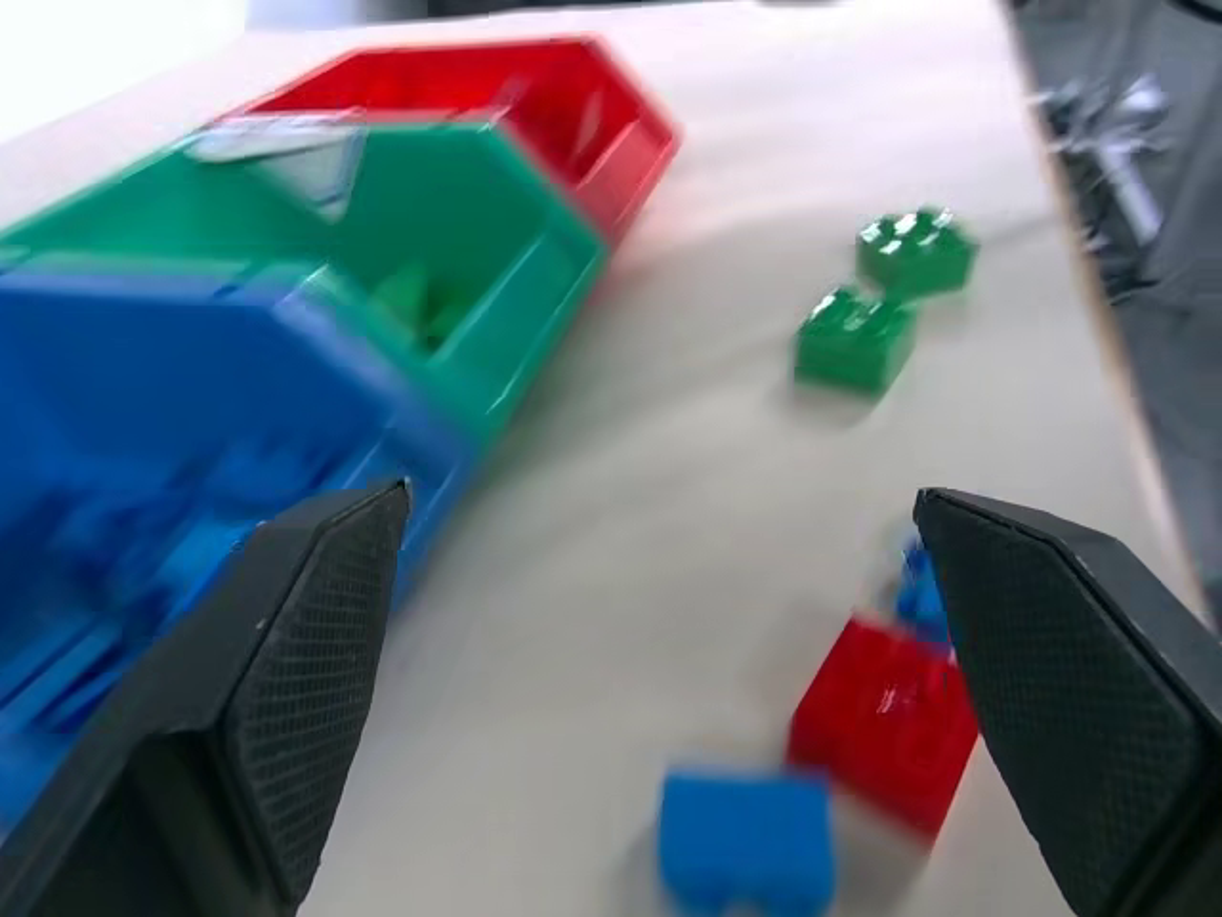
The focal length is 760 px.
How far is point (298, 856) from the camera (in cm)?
6.7
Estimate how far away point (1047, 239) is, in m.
0.318
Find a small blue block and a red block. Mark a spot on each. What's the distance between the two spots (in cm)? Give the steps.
Small blue block: at (739, 839), depth ≈ 14.2 cm
Red block: at (884, 721), depth ≈ 15.2 cm
Difference across the image ≈ 3.7 cm
Depth difference = 15.2 - 14.2 = 1.0 cm
Distance = √(difference across the image² + depth difference²) = √(3.7² + 1.0²) = 3.8 cm
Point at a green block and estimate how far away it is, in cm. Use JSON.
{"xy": [913, 256], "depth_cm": 29.6}
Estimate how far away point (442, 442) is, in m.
0.211
